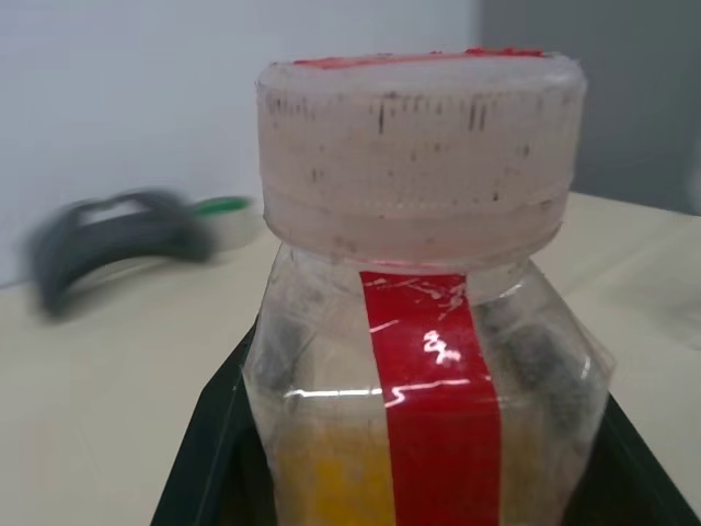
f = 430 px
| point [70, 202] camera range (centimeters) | 43.9 |
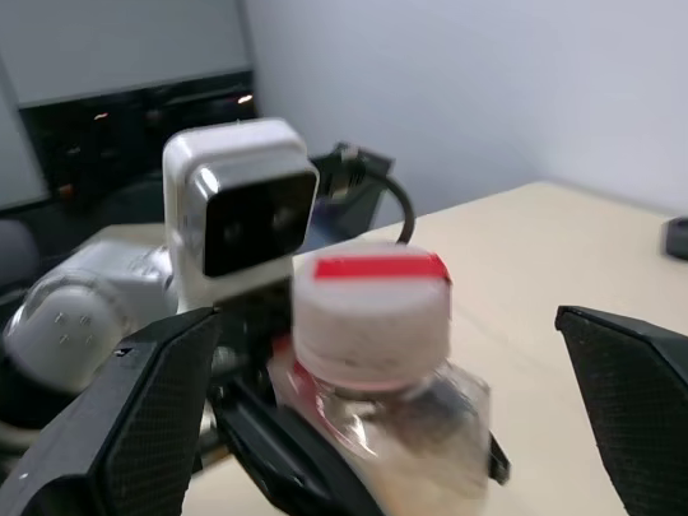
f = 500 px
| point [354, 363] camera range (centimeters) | 10.6 |
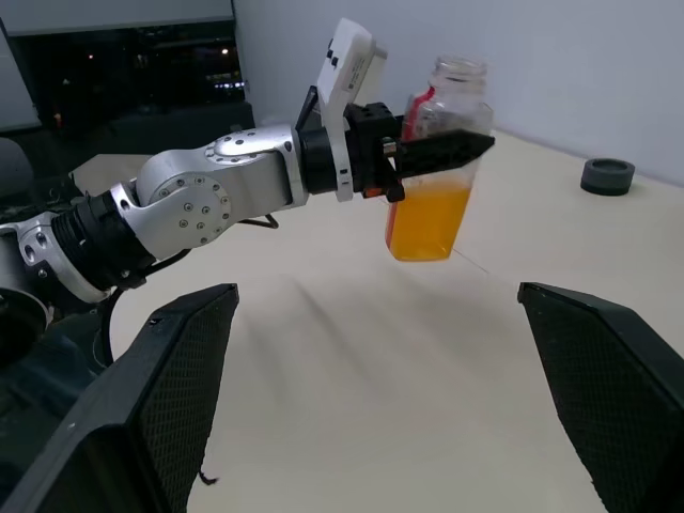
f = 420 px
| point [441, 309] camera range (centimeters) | 35.6 |
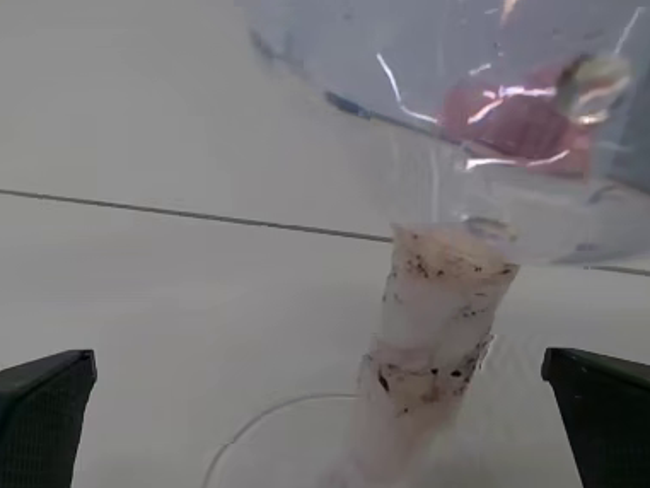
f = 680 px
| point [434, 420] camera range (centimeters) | 10.9 |
